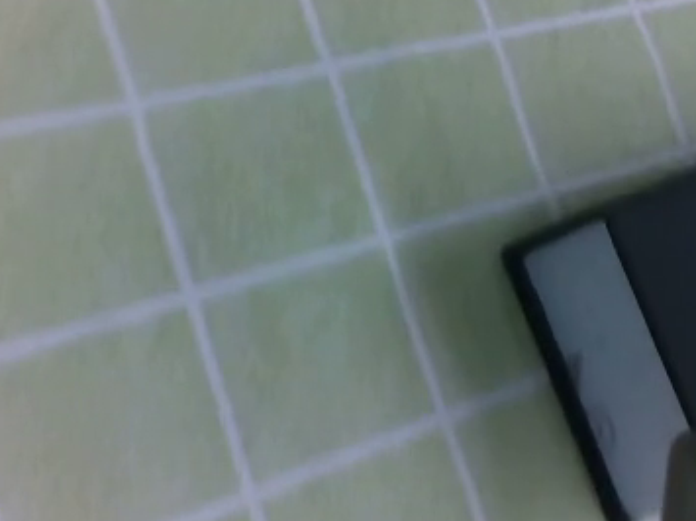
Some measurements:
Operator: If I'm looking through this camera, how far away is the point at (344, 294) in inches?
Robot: ~9.9 in
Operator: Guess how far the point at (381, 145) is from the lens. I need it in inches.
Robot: ~10.5 in
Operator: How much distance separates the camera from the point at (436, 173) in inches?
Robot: ~10.7 in
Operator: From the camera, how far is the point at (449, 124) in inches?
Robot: ~10.9 in
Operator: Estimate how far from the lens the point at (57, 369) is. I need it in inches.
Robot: ~8.6 in
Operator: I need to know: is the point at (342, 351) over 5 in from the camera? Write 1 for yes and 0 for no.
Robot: 1
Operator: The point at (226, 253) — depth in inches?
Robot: ~9.5 in
